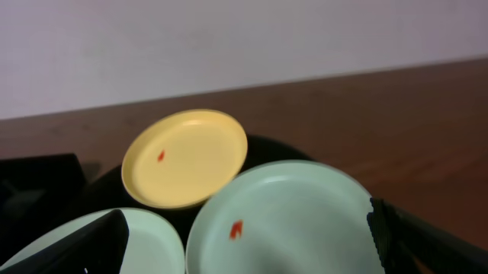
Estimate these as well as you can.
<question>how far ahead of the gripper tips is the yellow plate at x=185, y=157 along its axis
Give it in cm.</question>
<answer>25.5 cm</answer>
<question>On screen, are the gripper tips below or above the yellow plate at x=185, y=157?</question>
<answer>below</answer>
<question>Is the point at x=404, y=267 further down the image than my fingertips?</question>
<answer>yes</answer>
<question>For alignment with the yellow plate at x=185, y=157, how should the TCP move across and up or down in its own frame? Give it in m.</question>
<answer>left: 0.087 m and down: 0.114 m</answer>
